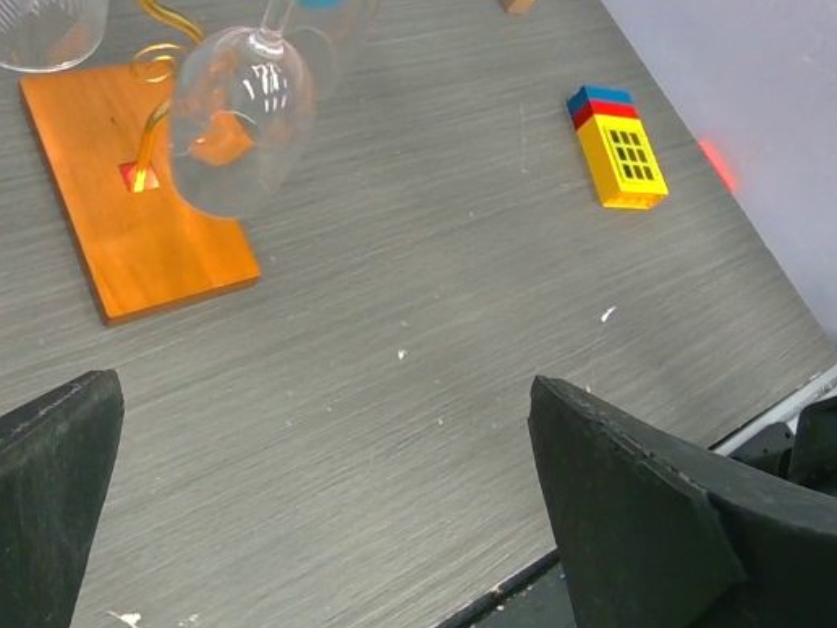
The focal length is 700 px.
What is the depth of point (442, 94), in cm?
72.3
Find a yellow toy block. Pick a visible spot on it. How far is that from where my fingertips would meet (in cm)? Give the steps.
Where the fingertips would meet: pixel (320, 384), depth ≈ 14.9 cm
Yellow toy block: pixel (624, 165), depth ≈ 72.9 cm
Ahead = object depth - fingertip depth = 72.9 - 14.9 = 58.0 cm
Right of the fingertips ≈ 30.5 cm
Down from the fingertips ≈ -15.6 cm
Total distance = √(ahead² + right² + down²) = √(58.0² + 30.5² + (-15.6)²) = 67.4 cm
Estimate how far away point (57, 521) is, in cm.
11.5
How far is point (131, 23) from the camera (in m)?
0.621
